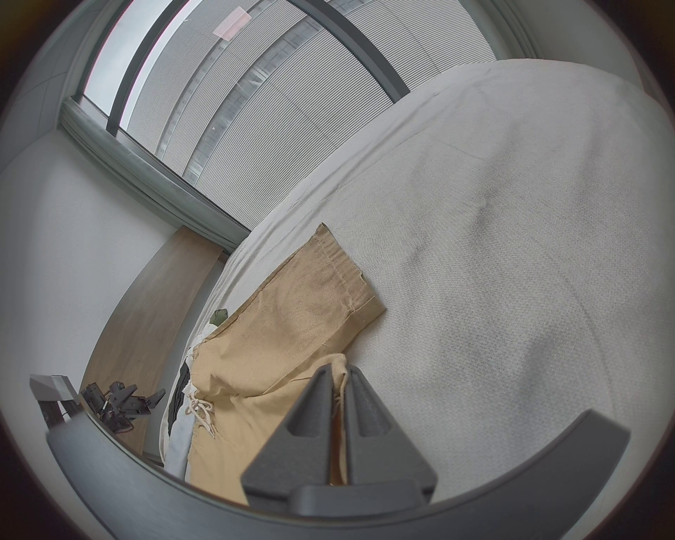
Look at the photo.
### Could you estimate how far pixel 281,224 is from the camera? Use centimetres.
58.6 cm

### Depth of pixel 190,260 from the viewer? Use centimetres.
107.1 cm

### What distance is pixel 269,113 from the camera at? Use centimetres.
82.5 cm

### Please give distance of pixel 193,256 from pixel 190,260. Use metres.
0.038 m

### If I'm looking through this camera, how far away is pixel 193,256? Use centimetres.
109.9 cm

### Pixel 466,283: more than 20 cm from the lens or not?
nope

